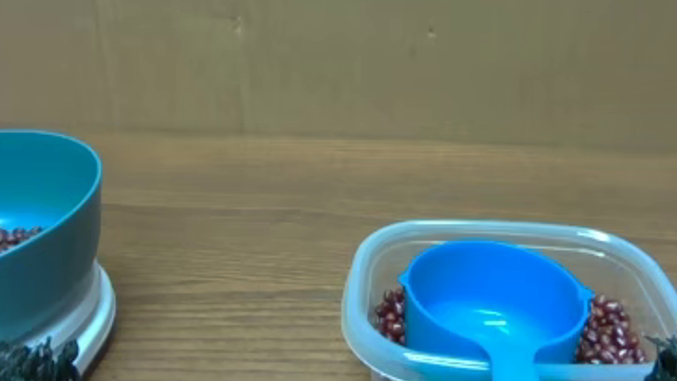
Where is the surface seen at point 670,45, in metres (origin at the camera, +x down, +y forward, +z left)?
(-0.136, 0.550, -0.313)

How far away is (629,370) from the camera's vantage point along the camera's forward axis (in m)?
0.25

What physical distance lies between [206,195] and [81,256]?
0.688ft

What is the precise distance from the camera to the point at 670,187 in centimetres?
53.3

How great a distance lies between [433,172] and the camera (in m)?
0.57

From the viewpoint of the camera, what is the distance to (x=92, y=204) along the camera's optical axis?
1.074ft

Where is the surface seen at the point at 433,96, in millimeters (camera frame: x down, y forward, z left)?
(-96, 607, -97)

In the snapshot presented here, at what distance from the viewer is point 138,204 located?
1.721 ft

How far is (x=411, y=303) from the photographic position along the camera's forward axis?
28.3cm

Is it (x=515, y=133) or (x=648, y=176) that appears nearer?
(x=648, y=176)

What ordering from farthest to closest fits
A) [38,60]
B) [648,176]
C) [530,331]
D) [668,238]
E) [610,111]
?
[38,60] > [610,111] > [648,176] > [668,238] > [530,331]

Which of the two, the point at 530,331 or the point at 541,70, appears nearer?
the point at 530,331

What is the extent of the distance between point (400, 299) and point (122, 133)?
442mm

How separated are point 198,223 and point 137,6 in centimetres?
25.8

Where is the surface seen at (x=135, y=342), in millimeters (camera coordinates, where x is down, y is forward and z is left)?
(92, 375, 123)

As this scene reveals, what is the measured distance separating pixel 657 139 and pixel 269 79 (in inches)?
15.67

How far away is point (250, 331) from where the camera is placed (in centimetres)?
38.1

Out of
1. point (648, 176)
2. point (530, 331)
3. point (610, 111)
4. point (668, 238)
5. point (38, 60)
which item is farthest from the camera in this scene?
point (38, 60)

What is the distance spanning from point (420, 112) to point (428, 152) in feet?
0.14

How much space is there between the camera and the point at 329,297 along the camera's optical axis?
409 mm

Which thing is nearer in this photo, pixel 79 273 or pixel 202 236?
pixel 79 273

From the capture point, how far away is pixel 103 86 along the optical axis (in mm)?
655

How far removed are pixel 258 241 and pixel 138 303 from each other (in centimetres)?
10.1
